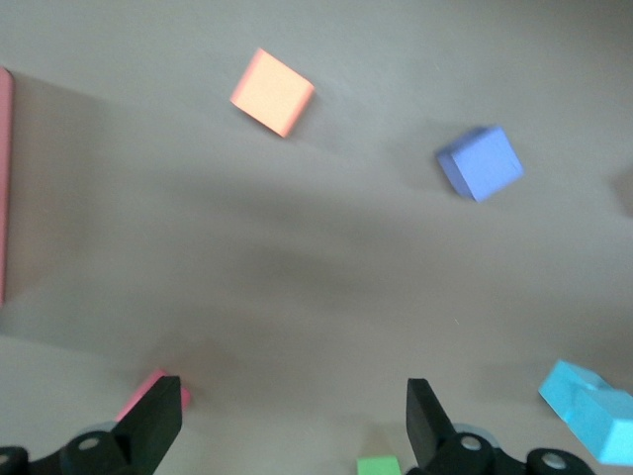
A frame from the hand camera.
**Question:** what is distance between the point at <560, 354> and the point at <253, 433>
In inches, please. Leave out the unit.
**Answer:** 18.1

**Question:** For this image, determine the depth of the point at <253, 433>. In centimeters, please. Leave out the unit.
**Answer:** 56.6

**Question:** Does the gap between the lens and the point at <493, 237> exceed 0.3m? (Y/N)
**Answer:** Y

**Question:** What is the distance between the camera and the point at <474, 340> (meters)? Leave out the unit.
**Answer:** 0.532

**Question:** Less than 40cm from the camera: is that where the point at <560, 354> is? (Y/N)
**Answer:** N

